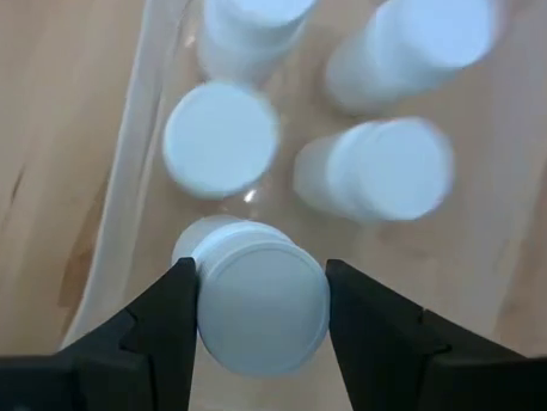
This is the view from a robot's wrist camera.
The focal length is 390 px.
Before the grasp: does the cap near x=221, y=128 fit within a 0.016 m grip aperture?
No.
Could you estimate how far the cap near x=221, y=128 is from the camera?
Approximately 0.127 m.
